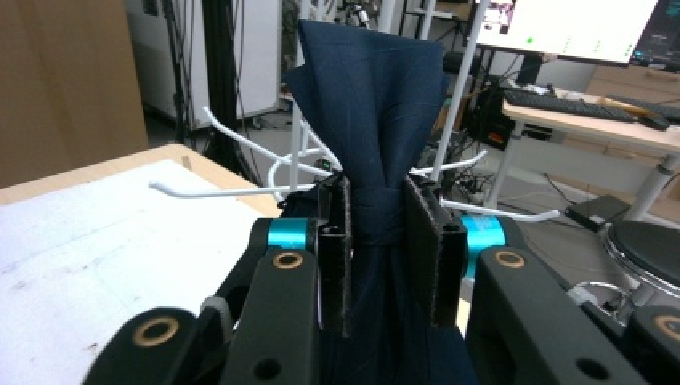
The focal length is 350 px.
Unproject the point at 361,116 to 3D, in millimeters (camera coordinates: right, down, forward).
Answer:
(7, -23, 105)

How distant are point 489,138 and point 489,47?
138.3 cm

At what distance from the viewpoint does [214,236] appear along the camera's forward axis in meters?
0.46

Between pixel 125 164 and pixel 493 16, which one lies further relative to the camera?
pixel 493 16

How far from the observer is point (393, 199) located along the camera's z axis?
4.14 inches

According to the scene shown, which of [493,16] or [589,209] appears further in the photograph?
[589,209]

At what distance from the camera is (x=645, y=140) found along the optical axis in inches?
42.43

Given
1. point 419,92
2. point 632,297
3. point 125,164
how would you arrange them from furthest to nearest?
point 632,297 → point 125,164 → point 419,92

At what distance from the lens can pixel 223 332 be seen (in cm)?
6.3

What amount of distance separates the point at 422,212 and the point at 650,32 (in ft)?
5.64

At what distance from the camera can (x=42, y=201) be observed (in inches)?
19.17

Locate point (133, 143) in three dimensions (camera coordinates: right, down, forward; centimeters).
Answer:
(-114.0, -26.8, 192.2)

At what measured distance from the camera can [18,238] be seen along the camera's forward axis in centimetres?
41.9

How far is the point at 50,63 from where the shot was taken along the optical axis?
1.50m

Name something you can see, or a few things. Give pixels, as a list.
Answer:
- wire rack (241, 193)

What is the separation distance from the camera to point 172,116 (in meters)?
2.19

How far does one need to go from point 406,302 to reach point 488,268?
0.120 feet

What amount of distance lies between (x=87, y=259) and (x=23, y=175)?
5.517 feet
